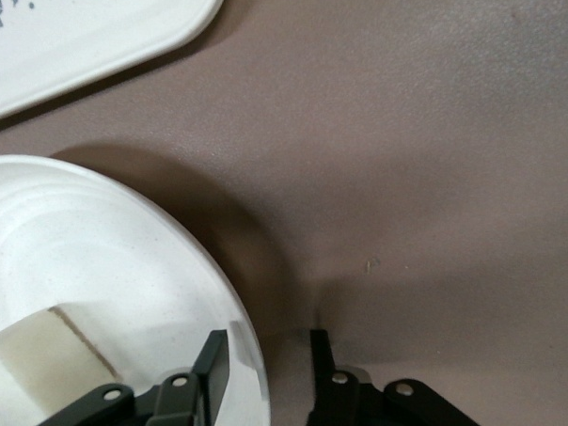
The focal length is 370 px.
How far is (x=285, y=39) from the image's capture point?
0.435 feet

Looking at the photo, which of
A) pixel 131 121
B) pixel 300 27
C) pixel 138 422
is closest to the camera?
pixel 138 422

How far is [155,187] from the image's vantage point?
160 millimetres

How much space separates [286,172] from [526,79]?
87 millimetres

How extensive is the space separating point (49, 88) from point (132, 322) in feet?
0.35

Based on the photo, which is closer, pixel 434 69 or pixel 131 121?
pixel 434 69

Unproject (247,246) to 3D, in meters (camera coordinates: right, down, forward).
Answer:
(-0.015, 0.014, 0.156)

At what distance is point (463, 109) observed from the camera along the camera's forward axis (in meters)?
0.12

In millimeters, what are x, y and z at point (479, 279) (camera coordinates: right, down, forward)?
(74, 25, 134)

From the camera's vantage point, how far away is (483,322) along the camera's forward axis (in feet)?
0.45

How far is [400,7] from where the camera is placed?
12.1cm

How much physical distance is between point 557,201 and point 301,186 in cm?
9.0

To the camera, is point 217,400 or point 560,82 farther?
point 217,400

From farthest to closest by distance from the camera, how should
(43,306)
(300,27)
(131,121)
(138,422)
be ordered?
1. (43,306)
2. (131,121)
3. (300,27)
4. (138,422)

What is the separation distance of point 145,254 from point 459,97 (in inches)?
5.40

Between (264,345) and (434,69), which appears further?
(264,345)

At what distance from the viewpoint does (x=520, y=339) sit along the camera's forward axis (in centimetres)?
13.6

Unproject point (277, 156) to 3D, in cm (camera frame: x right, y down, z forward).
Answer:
(-0.2, -2.2, 14.3)

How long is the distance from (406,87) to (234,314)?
0.359 ft

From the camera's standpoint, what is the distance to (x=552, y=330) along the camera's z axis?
132 mm

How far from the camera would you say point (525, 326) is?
5.28 inches

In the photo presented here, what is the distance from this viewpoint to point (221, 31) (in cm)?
13.8

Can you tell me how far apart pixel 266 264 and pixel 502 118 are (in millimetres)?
103
